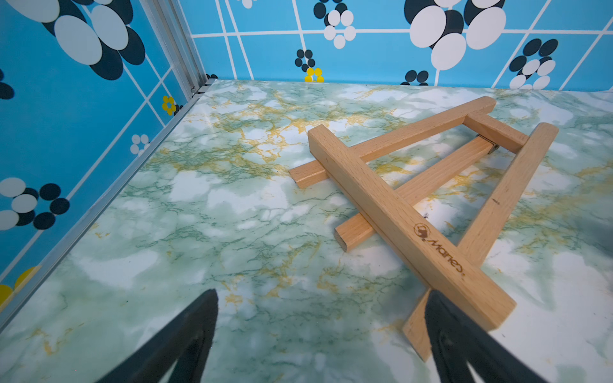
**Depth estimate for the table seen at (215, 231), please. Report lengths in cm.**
20.0 cm

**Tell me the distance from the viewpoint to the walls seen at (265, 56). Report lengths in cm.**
40.5 cm

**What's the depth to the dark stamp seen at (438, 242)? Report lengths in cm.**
14.4 cm

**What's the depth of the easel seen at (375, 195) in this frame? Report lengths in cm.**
17.0 cm

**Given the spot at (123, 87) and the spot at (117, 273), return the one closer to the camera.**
the spot at (117, 273)

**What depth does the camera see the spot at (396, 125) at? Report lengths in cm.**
30.8 cm

